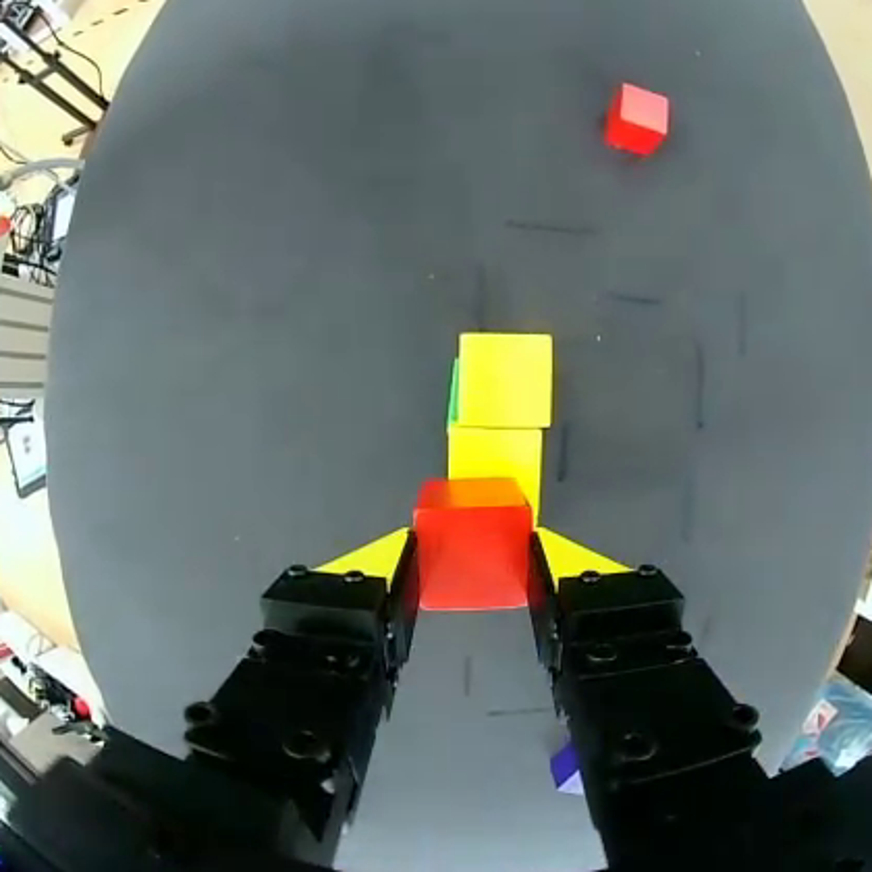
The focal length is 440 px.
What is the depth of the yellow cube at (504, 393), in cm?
14.2
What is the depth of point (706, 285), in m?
0.236
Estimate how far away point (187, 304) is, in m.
0.219
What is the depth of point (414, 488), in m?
0.225
